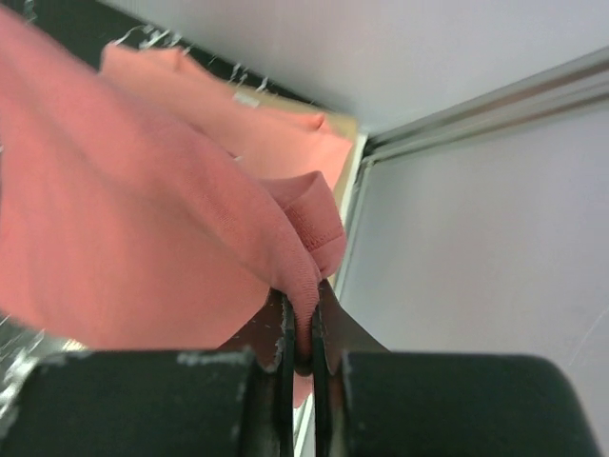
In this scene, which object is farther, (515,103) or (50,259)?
(515,103)

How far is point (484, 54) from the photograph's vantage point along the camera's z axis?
0.291 metres

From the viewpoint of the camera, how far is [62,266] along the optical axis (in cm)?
20.6

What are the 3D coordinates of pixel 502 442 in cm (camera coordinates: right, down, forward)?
(1.6, 1.7, 2.9)

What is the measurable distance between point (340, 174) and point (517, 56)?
17.8 cm

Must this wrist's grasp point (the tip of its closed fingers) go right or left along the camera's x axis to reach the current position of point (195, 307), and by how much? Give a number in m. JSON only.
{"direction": "left", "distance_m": 0.052}

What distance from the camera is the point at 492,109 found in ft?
1.102

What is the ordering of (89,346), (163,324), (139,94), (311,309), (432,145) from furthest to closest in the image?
(432,145) → (139,94) → (89,346) → (163,324) → (311,309)

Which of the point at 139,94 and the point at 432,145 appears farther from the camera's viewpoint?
the point at 432,145

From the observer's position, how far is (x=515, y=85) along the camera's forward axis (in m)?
0.315

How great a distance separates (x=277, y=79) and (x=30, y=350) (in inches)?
14.11

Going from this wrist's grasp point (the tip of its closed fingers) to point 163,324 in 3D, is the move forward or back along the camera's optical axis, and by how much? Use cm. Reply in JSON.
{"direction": "forward", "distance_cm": 3.9}

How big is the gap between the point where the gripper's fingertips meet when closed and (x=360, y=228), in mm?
360

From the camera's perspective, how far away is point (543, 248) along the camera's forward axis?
0.277m

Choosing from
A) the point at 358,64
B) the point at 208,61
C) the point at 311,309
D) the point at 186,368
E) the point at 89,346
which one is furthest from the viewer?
the point at 208,61

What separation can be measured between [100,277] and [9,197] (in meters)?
0.071

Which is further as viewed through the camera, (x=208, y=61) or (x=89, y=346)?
(x=208, y=61)

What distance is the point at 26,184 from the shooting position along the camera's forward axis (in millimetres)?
200

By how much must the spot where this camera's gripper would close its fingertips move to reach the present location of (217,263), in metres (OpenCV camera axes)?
(-0.039, -0.006, 0.016)

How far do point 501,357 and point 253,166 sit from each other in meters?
0.321

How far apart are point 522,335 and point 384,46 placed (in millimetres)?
255

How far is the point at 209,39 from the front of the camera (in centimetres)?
37.2

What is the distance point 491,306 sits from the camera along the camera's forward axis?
0.991 feet

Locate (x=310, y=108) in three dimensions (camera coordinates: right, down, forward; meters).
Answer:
(0.002, -0.130, 0.388)

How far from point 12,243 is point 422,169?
376 mm

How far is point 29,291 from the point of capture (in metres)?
0.217

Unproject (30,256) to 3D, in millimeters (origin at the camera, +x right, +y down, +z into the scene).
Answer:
(-160, 14, 212)
